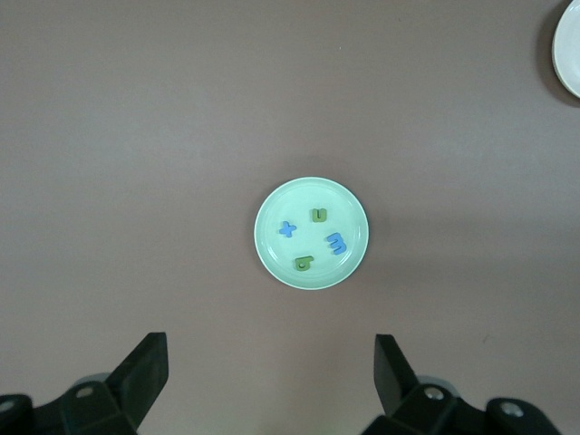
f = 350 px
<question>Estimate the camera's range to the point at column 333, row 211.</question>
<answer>From the lens, the point at column 333, row 211 is about 63.0 centimeters away.</answer>
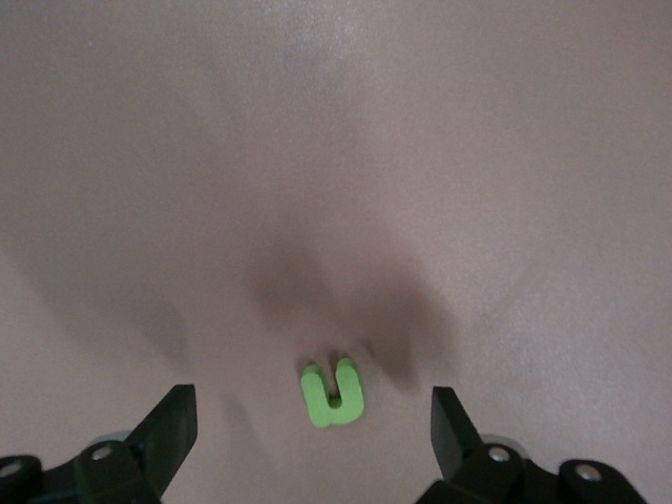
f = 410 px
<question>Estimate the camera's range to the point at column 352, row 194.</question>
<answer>From the lens, the point at column 352, row 194 is about 15.8 centimeters away.</answer>
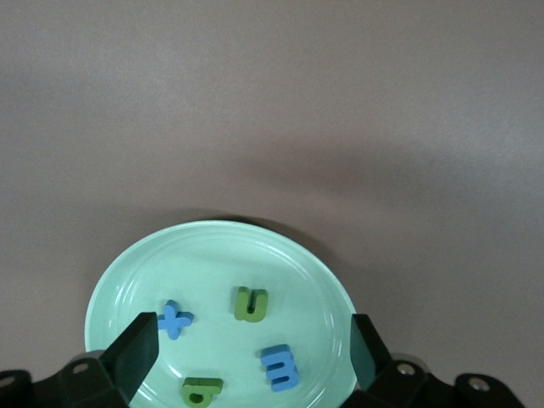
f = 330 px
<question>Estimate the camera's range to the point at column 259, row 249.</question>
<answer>From the lens, the point at column 259, row 249 is about 23.8 centimeters away.</answer>
